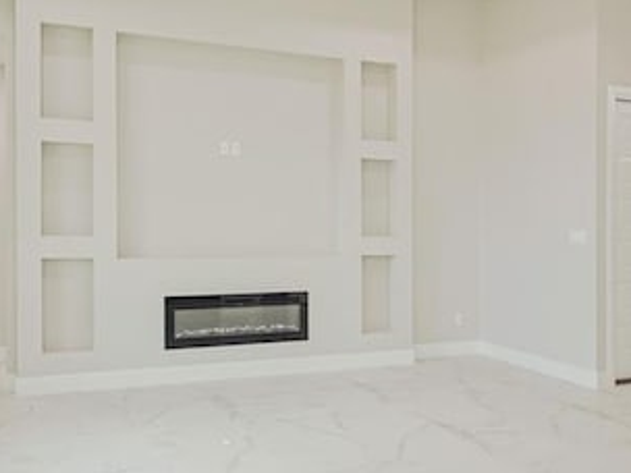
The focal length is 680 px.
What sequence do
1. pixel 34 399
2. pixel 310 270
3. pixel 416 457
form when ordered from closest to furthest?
pixel 416 457 → pixel 34 399 → pixel 310 270

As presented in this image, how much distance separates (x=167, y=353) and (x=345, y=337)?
5.26 feet

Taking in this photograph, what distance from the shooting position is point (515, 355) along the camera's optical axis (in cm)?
643

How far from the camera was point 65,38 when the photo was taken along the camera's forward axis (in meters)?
5.32

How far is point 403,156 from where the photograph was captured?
20.9ft

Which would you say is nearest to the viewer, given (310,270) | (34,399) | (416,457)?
(416,457)

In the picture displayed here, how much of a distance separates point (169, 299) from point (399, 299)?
2.14 m

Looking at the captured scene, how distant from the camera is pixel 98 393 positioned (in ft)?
17.3

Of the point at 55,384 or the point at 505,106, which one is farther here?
the point at 505,106

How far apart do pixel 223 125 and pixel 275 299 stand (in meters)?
1.58

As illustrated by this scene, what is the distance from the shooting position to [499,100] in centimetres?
666

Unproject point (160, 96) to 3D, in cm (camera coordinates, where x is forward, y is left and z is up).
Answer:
(565, 130, 118)

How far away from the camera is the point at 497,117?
6.68m

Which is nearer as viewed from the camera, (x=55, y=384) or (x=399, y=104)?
(x=55, y=384)

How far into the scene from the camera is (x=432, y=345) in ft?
21.9

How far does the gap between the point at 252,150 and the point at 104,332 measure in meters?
1.97

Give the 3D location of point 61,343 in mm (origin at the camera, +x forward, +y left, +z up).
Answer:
(5378, 2001, -833)

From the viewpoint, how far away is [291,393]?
5338 mm

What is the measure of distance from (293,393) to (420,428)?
1208mm

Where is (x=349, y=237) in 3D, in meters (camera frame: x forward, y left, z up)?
(6.17, -0.31, 0.00)

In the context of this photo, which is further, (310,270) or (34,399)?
(310,270)

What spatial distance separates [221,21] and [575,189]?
131 inches

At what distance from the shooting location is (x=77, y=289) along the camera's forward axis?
5.41 m
